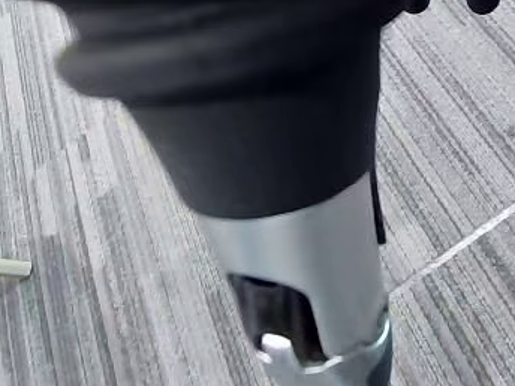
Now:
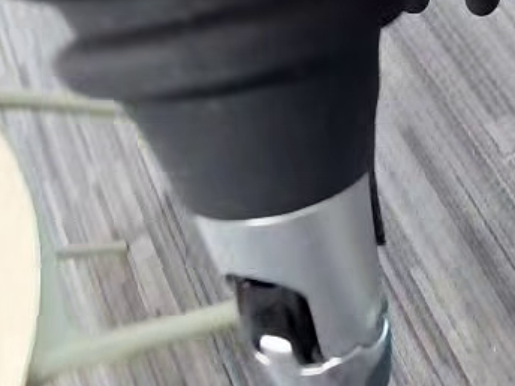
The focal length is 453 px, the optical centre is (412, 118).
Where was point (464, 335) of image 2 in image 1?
out of view
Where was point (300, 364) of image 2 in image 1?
on the gripper
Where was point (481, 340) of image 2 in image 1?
out of view
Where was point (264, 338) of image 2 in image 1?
on the gripper
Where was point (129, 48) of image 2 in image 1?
on the gripper
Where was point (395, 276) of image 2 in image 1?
out of view
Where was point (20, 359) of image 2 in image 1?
out of view
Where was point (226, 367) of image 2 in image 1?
out of view
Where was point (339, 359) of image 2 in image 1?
on the gripper
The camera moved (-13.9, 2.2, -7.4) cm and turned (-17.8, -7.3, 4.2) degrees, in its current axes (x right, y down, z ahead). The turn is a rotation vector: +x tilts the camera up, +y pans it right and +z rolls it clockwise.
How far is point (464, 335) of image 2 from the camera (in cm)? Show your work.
Match in image 1: out of view, so can't triangulate
Estimated depth ~ 60.6 cm
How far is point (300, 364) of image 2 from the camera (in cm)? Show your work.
Match in image 1: it moves with the camera, so can't triangulate
Estimated depth ~ 6.5 cm
